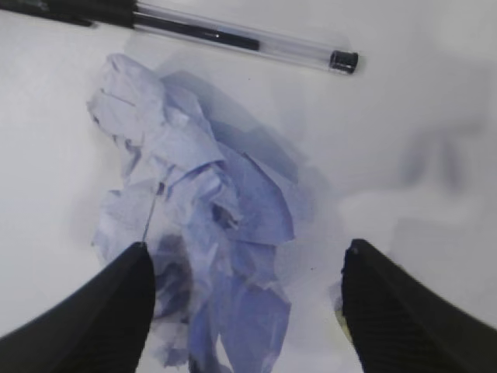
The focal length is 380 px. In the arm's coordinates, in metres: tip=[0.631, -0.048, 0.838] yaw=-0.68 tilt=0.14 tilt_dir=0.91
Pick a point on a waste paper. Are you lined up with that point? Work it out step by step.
Waste paper: at (199, 232)
Spot straight below the gripper: (246, 240)
Offset right in the picture ≈ -0.013 m
Offset up in the picture ≈ 0.015 m
Picture right, in the arm's axes = (cos(yaw), sin(yaw)) = (cos(-0.68), sin(-0.68)) = (0.778, -0.629)
Picture up, in the arm's axes = (-sin(yaw), cos(yaw)) = (0.629, 0.778)
Move = offset right · picture right + offset up · picture up = -0.013 · (0.778, -0.629) + 0.015 · (0.629, 0.778) = (-0.001, 0.020) m
Goal = tip + move = (0.631, -0.048) + (-0.001, 0.020) = (0.630, -0.028) m
Length of the move = √((-0.001)² + 0.020²) = 0.02002 m
Lined up (within 0.02 m)? 0.02002 ≥ 0.02, so no
